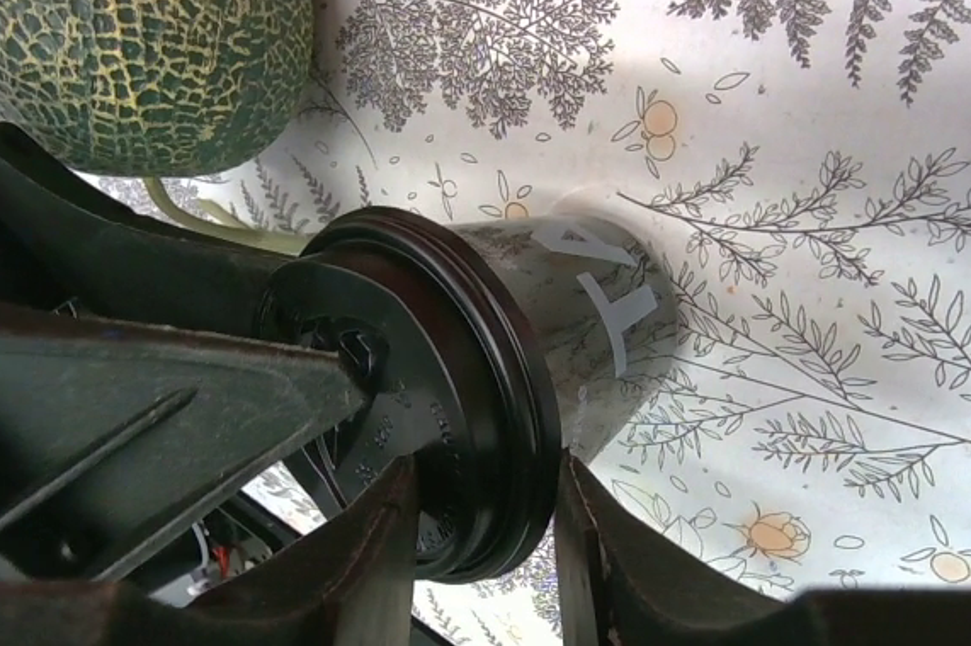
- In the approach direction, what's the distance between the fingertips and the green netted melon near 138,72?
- 11.1 cm
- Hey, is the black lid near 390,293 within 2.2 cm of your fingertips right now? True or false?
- false
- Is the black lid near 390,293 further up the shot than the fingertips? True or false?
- true
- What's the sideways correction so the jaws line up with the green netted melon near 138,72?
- left: 10.3 cm
